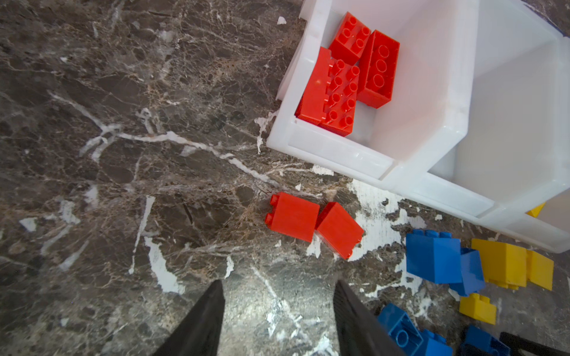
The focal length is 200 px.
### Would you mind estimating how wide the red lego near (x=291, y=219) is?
4.0 cm

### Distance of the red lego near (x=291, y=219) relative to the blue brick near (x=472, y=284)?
21.6 cm

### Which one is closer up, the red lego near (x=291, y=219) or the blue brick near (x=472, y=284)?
The red lego

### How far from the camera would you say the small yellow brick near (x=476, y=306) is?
21.6 cm

